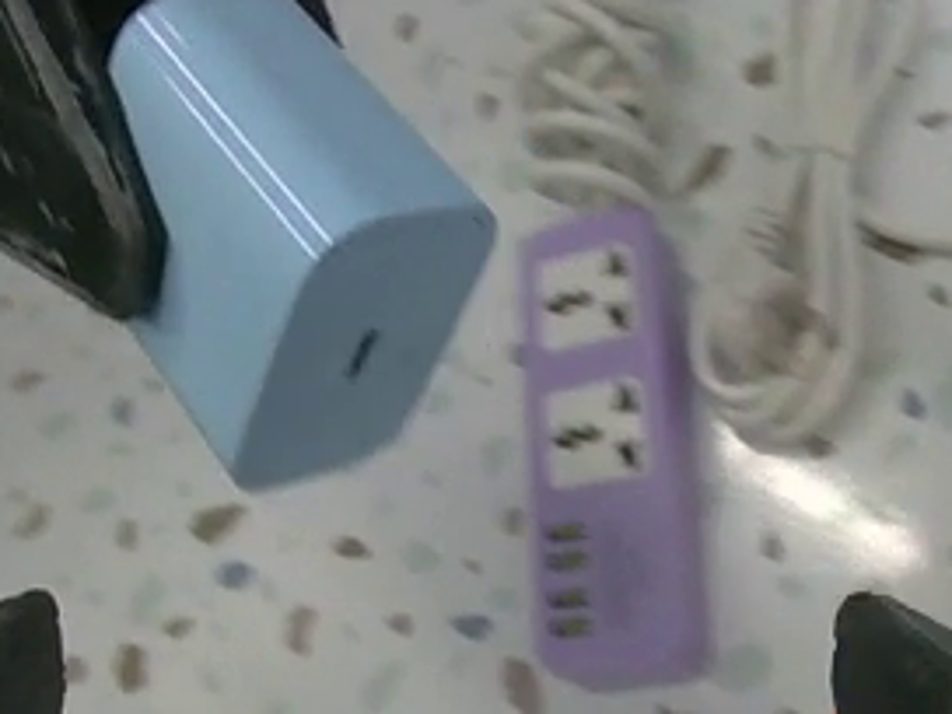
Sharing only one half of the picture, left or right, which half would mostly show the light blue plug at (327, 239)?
left
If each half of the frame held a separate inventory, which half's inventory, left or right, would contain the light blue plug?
left
